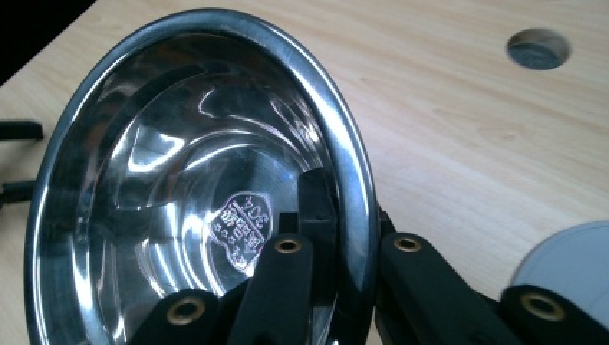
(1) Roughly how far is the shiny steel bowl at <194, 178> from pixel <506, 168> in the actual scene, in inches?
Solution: roughly 9.0 inches
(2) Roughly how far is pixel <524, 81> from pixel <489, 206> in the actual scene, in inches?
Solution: roughly 4.8 inches
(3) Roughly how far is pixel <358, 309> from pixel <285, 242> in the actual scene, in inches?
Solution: roughly 0.9 inches
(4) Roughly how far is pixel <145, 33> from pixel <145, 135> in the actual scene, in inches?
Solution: roughly 2.6 inches
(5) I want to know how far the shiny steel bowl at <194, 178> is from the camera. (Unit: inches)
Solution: Its depth is about 6.9 inches.
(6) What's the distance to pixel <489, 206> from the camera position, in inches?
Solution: Maybe 9.1 inches.
